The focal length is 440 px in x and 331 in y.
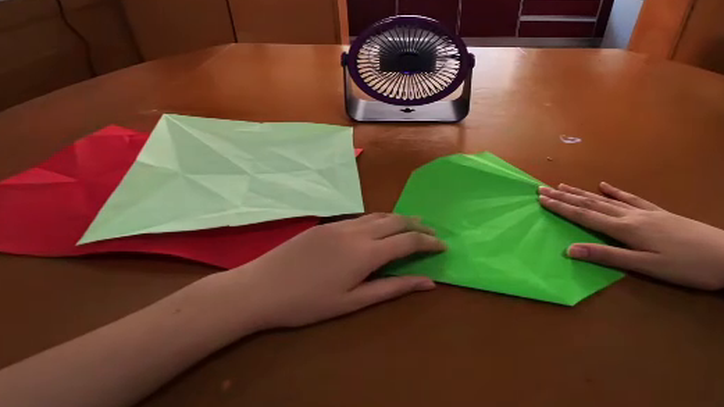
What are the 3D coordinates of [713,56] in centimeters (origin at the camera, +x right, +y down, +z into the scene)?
(150.3, -79.5, 157.1)

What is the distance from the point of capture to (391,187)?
440mm

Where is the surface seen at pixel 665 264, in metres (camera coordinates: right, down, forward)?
(0.218, 0.058, 0.320)

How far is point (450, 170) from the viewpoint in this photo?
451 mm

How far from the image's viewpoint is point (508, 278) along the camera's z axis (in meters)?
0.340

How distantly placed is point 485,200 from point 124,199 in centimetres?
31.8

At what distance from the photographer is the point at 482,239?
37.9 centimetres

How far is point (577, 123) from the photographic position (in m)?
0.543

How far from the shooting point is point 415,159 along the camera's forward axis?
48.5cm

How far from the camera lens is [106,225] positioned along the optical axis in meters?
0.408

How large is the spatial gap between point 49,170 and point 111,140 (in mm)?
76

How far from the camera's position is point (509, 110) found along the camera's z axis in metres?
0.586

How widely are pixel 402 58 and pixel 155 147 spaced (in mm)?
298

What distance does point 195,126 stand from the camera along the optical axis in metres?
0.517

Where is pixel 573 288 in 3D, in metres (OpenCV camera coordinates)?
(0.151, 0.078, 0.332)

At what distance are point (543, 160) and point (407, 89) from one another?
198mm
